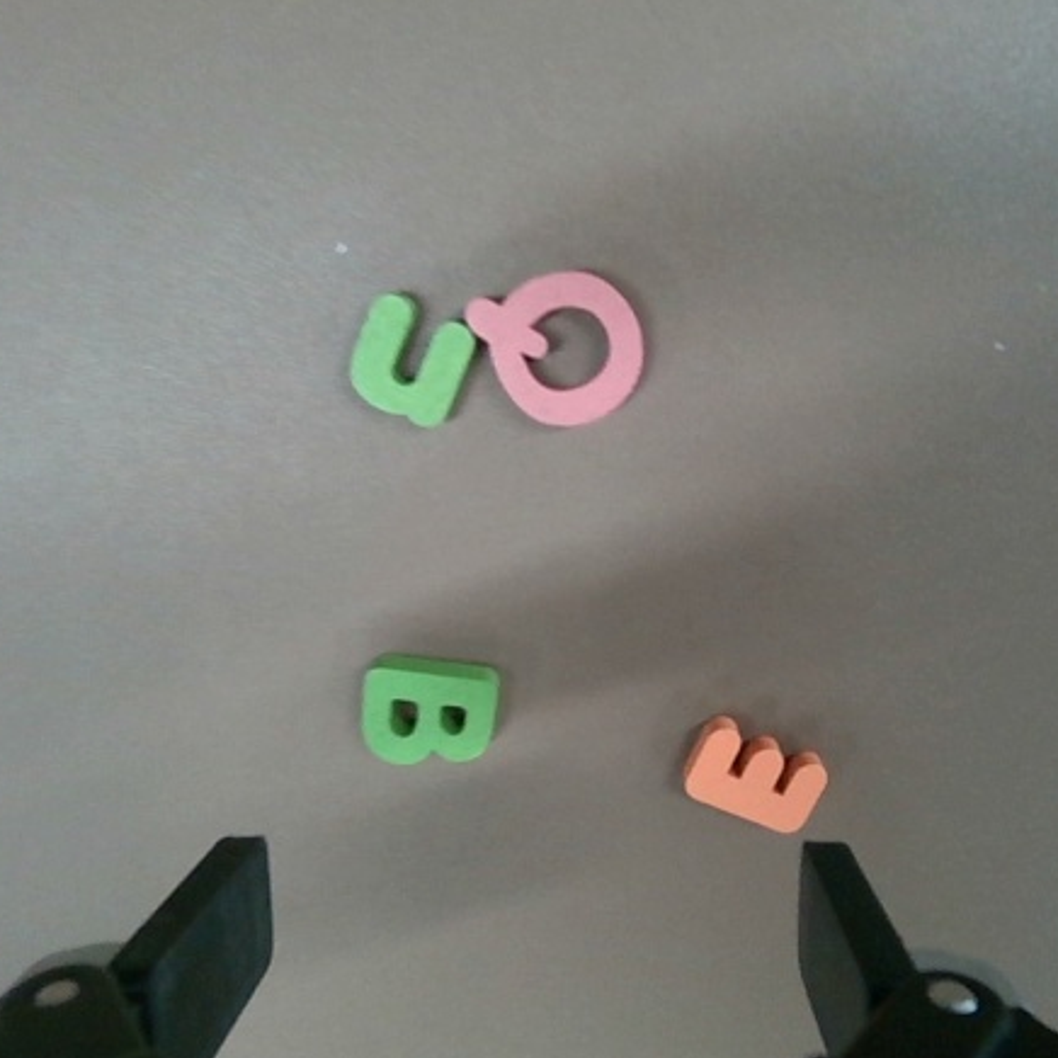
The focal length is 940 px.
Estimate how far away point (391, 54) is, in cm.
19.3
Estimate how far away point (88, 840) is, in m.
0.242
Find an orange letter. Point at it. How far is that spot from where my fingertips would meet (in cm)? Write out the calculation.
Where the fingertips would meet: at (533, 897), depth ≈ 16.4 cm
Orange letter: at (755, 772), depth ≈ 22.8 cm
Forward = object depth - fingertip depth = 22.8 - 16.4 = 6.4 cm
Right of the fingertips ≈ 5.0 cm
Down from the fingertips ≈ -0.6 cm
Total distance = √(forward² + right² + down²) = √(6.4² + 5.0² + (-0.6)²) = 8.1 cm
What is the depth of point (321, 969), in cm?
25.3
